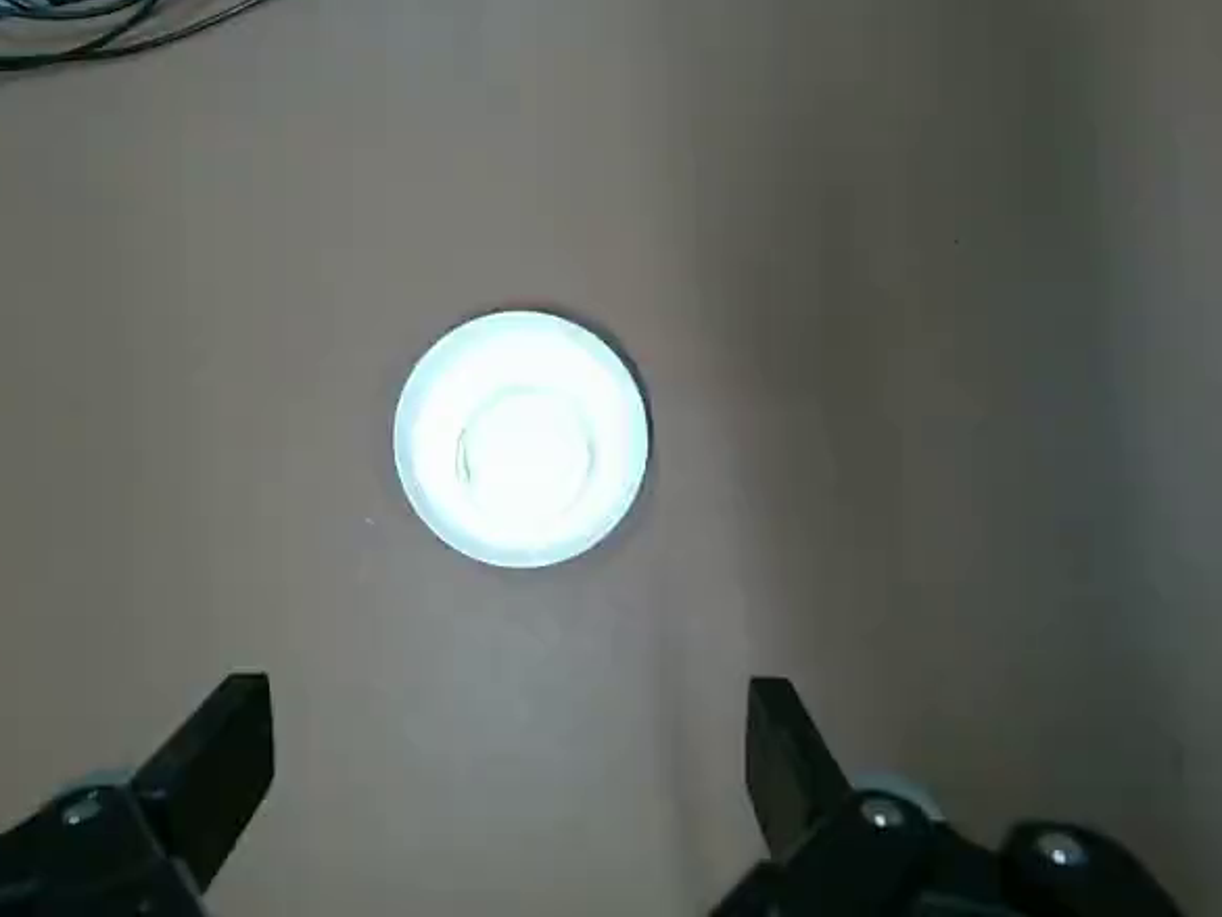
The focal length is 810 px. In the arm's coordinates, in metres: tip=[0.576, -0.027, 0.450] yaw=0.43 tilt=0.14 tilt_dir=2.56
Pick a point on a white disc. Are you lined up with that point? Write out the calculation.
White disc: at (523, 445)
Where the gripper would land: (600, 490)
Error right in the picture ~ -0.057 m
Error up in the picture ~ 0.033 m
Picture right, in the arm's axes = (cos(yaw), sin(yaw)) = (cos(0.43), sin(0.43)) = (0.909, 0.417)
Picture up, in the arm's axes = (-sin(yaw), cos(yaw)) = (-0.417, 0.909)
Move = error right * picture right + error up * picture up = -0.057 * (0.909, 0.417) + 0.033 * (-0.417, 0.909) = (-0.066, 0.006) m
New position = tip + move = (0.576, -0.027) + (-0.066, 0.006) = (0.510, -0.021) m
Distance to move = sqrt((-0.066)**2 + 0.006**2) = 0.066 m
Lined up (within 0.02 m)? 0.066 >= 0.02, so no
